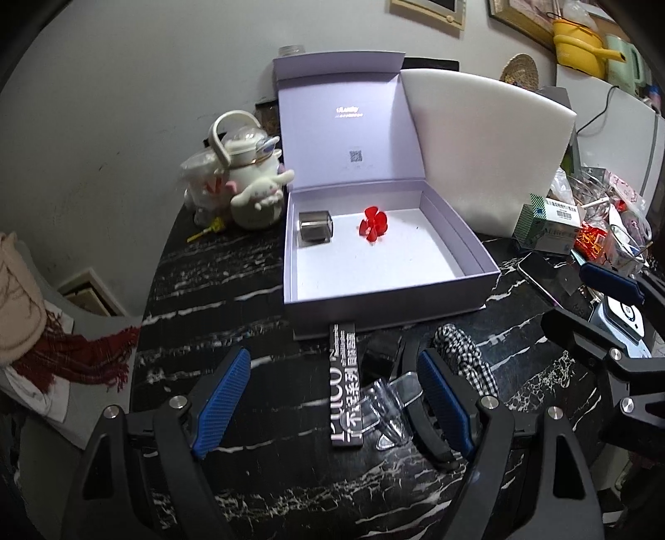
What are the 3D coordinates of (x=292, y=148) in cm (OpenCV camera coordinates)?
(-6.1, -21.1, 36.2)

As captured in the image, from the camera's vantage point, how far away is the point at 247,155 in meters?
0.31

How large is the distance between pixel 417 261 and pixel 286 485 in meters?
0.30

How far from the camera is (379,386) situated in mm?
191

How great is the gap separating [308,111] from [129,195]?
0.52 m

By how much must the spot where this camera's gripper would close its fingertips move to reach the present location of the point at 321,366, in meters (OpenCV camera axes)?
(-0.010, 0.047, 0.107)

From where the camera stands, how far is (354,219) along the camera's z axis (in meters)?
0.40

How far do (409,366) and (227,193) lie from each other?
0.36m

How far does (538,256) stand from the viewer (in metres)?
0.30

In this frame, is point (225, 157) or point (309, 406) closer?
point (309, 406)

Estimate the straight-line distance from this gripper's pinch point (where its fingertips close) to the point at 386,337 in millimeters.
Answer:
92

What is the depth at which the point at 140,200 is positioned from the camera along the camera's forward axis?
1.694 ft

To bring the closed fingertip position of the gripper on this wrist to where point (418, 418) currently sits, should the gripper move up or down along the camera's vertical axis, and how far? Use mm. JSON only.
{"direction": "down", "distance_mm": 76}

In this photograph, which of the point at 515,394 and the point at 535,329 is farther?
the point at 535,329

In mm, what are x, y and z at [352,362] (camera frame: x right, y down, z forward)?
(19, 71, 215)

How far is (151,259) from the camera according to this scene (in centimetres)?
64.3

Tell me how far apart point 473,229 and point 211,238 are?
0.45 m

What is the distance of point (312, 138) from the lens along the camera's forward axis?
1.182ft

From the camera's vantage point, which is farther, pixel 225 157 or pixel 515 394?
pixel 225 157

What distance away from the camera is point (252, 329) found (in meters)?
0.27

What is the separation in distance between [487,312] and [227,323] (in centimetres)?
30.7

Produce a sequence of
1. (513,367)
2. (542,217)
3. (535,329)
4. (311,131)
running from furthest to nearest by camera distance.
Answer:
(311,131)
(542,217)
(535,329)
(513,367)

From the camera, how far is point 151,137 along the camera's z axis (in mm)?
425

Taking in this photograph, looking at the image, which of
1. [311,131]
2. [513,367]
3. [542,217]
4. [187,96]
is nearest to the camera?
[513,367]

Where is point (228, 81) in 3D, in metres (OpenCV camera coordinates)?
(-0.231, -0.448, 0.406)

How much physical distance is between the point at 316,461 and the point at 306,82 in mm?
527

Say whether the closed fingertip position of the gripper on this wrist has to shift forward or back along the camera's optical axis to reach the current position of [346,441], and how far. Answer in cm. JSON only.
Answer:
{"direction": "forward", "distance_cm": 3.8}
